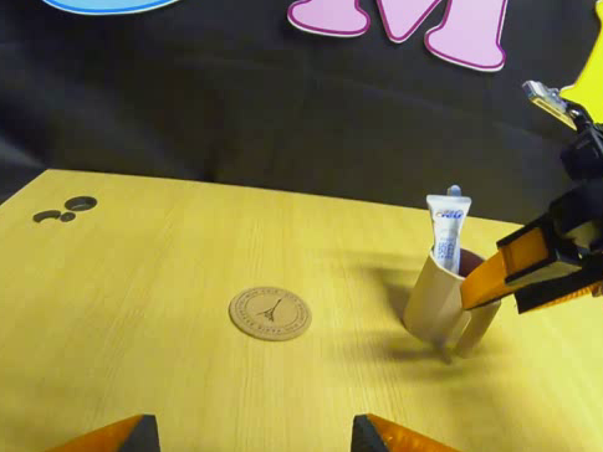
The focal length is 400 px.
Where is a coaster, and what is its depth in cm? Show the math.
Position in the image: (270, 313)
Opposite edges: (229, 313), (310, 313)
Size in pixels = 310 - 229 = 81 px
True size ≈ 9.0 cm
Distance from the camera = focal length * true size / size in pixels = 400 * 9.0 / 81 = 44.4 cm
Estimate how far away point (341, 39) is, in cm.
49.6
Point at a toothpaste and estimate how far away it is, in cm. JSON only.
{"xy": [448, 226], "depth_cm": 40.0}
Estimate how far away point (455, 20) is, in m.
0.458
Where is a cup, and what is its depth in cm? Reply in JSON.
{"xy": [438, 301], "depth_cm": 39.4}
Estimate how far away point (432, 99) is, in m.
0.556
